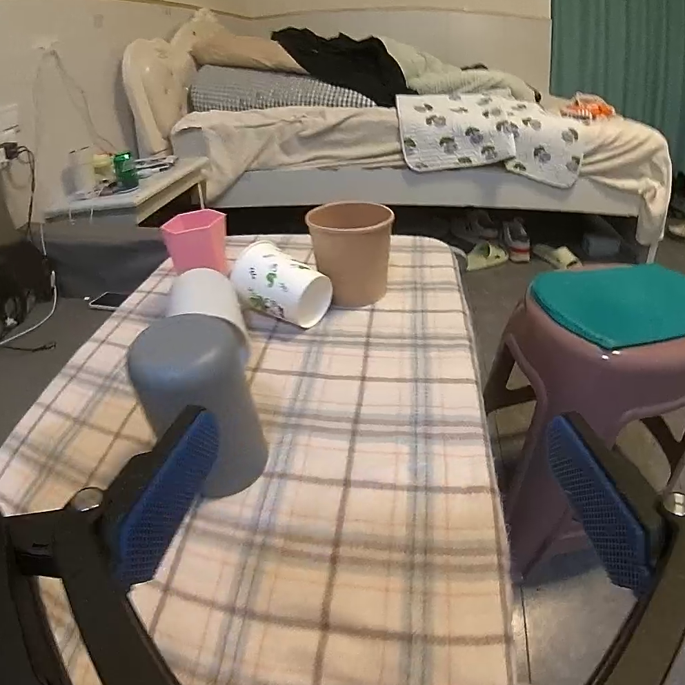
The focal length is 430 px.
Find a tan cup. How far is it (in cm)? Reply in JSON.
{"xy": [351, 234], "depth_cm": 39.0}
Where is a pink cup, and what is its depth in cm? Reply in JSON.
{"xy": [194, 237], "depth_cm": 38.5}
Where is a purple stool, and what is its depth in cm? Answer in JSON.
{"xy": [612, 390], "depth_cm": 43.4}
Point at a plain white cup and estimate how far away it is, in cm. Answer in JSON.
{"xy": [202, 290], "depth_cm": 32.9}
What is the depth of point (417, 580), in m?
0.188
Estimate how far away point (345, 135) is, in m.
1.416
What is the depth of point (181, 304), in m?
0.315
